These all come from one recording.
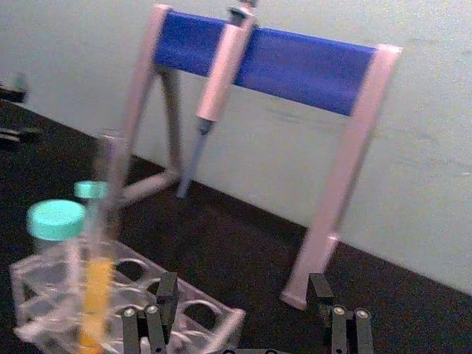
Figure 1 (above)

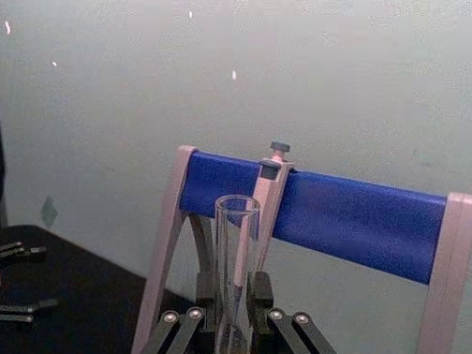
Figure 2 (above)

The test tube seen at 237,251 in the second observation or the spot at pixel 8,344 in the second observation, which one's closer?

The test tube seen at 237,251 in the second observation

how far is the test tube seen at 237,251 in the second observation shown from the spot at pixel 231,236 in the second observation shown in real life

0.6 centimeters

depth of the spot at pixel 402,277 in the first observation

44.4 centimeters

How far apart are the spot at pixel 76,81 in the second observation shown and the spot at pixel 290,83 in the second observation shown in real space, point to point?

45.3 centimeters

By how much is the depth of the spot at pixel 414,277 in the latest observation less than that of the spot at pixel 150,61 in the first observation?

12.2 centimeters

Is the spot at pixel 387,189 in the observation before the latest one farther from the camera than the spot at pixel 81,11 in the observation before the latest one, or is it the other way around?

The spot at pixel 81,11 in the observation before the latest one

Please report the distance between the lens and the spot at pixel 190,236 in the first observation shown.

44.0 centimeters

